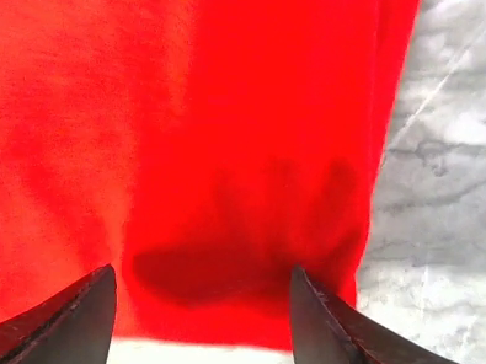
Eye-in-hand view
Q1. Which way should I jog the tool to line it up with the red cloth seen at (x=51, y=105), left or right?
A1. left

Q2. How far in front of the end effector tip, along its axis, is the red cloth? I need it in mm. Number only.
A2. 37

